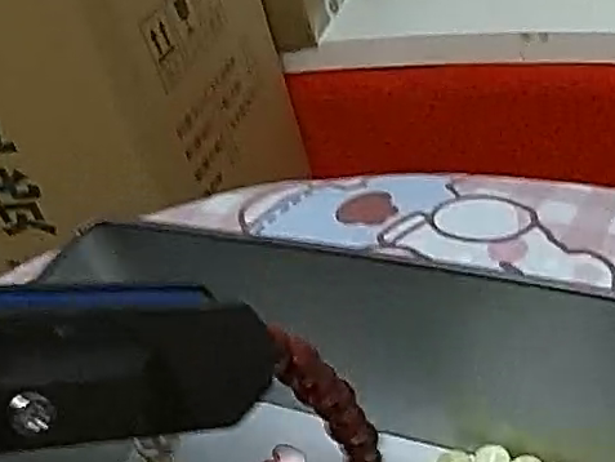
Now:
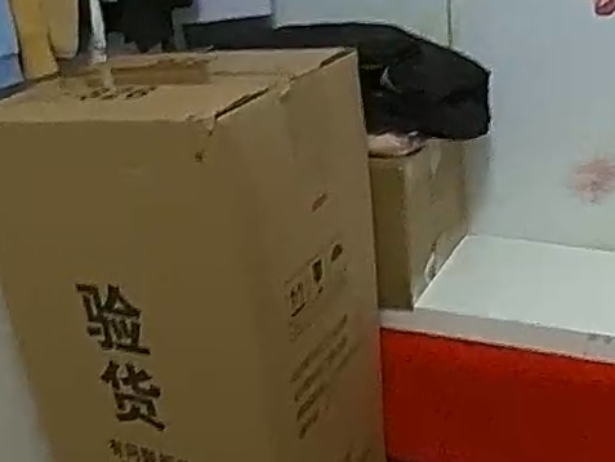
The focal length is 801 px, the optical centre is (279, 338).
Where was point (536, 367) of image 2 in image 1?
[470, 81]
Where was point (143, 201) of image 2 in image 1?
out of view
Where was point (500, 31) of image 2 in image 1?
out of view
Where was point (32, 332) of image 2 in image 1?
out of view
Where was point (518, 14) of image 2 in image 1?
out of view
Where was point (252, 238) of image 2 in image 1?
out of view
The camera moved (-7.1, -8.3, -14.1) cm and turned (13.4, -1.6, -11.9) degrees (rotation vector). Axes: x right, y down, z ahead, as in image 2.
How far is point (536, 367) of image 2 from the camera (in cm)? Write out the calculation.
In image 1: (470, 81)
Lens distortion: too large to triangulate
Depth ~ 115.6 cm
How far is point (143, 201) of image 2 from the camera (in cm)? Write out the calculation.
In image 1: out of view, so can't triangulate
Depth ~ 87.7 cm
